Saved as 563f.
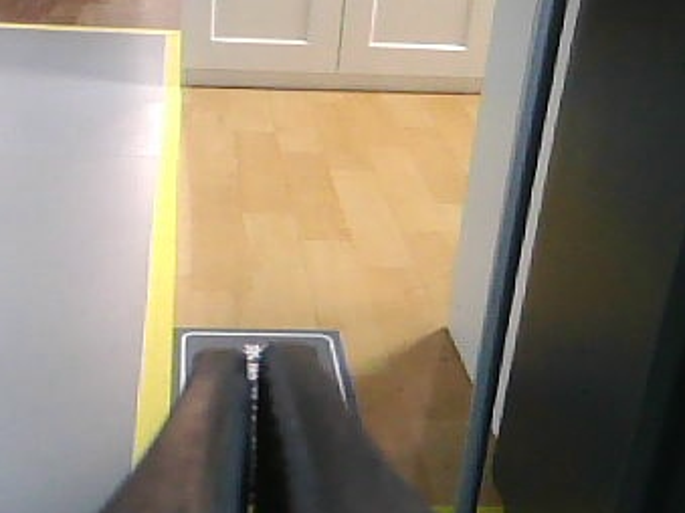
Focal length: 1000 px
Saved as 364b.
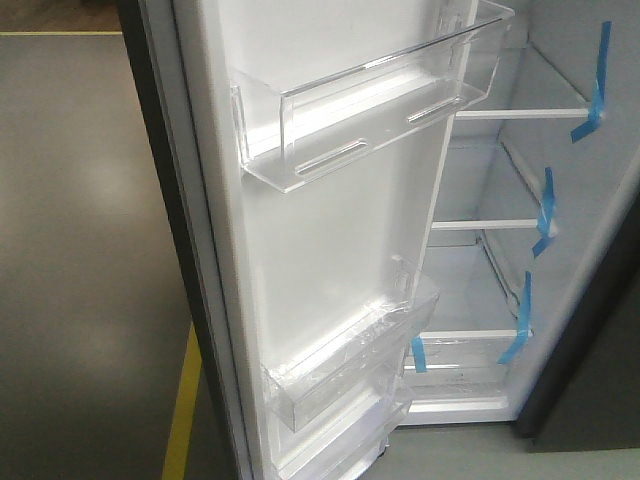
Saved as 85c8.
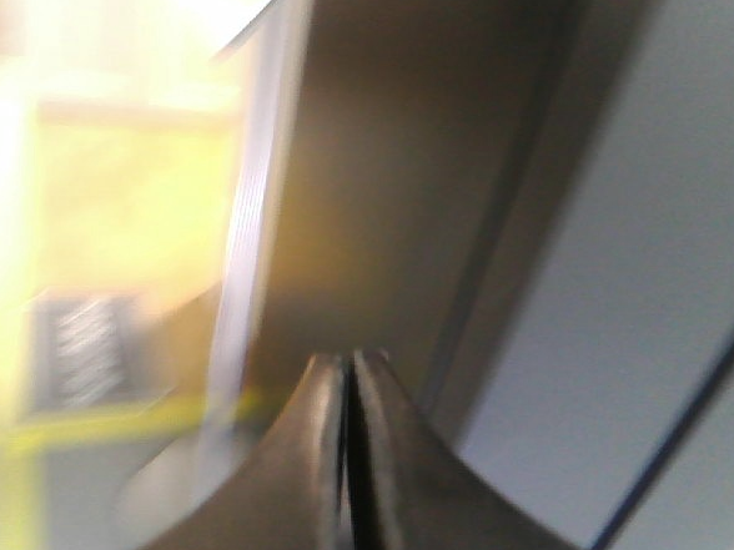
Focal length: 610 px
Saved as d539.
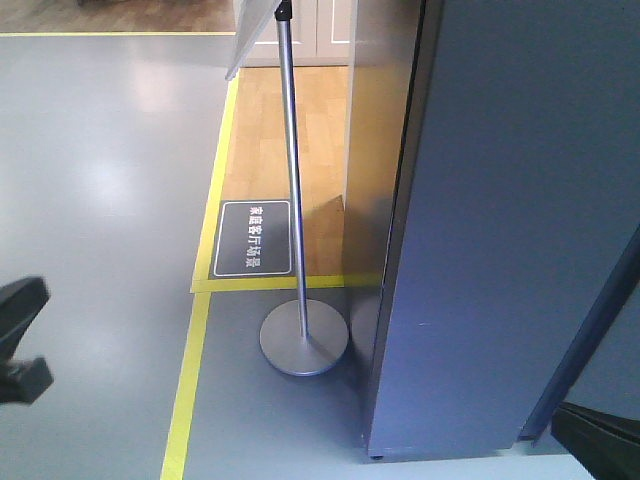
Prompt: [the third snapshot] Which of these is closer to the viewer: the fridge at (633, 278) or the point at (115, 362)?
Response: I'd say the fridge at (633, 278).

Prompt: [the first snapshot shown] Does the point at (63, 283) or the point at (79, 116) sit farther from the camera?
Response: The point at (79, 116), it's more distant.

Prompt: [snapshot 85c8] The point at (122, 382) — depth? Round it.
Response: 1.7 m, roughly.

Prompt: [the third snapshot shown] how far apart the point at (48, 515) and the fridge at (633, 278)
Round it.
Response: About 1.3 m apart.

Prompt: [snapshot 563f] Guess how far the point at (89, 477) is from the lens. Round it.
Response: I'd say 1.5 m.

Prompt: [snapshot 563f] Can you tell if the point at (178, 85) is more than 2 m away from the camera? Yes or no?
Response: yes

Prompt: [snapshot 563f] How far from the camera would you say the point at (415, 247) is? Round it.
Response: It's 2.2 m away.

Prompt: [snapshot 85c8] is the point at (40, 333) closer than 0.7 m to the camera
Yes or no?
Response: no

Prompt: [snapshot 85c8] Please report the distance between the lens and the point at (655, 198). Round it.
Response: Estimated at 0.5 m.

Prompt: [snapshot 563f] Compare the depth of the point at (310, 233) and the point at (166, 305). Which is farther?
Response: That's the point at (310, 233).

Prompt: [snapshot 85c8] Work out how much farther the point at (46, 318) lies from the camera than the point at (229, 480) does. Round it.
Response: Just about 1.7 m.

